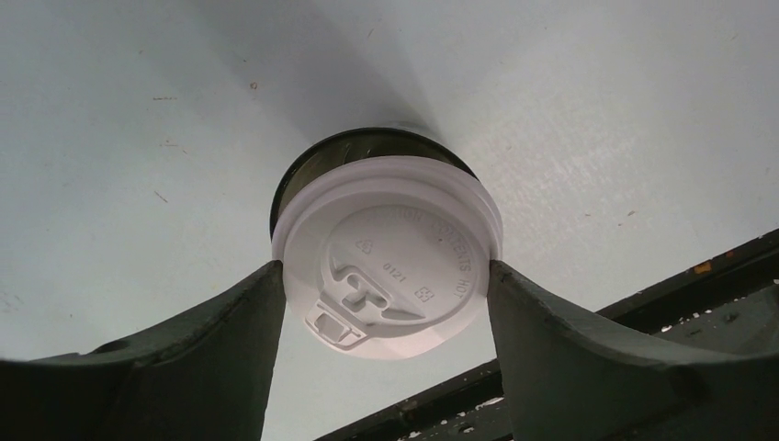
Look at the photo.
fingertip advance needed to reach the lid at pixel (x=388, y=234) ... 5 mm.
